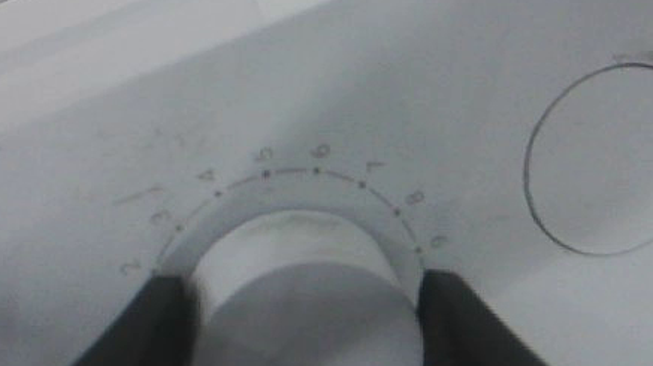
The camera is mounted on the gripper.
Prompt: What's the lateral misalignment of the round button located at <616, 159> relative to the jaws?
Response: Right 0.057 m.

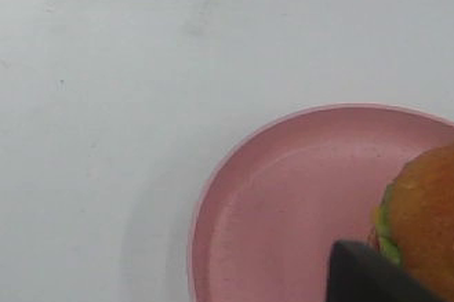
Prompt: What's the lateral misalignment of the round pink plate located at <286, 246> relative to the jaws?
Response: Right 0.090 m.

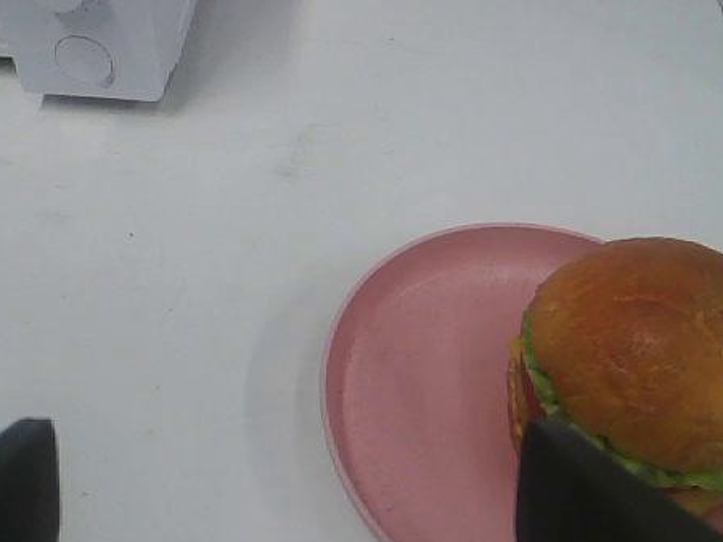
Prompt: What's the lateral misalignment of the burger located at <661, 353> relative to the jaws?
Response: Right 0.133 m.

